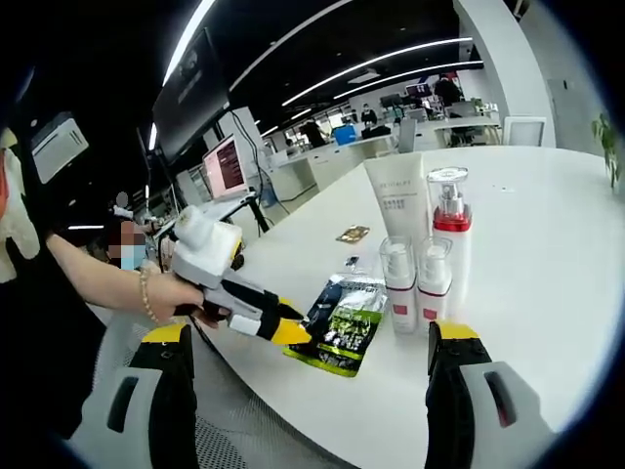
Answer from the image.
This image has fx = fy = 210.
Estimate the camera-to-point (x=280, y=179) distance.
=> Point (x=280, y=179) sits about 374.9 cm away.
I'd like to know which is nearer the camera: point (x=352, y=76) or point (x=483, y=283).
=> Point (x=483, y=283).
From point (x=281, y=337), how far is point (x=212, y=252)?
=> roughly 12.1 cm
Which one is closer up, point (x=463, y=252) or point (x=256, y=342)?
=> Point (x=463, y=252), by the look of it.
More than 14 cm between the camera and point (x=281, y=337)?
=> yep
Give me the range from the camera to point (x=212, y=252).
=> About 19.8 cm.
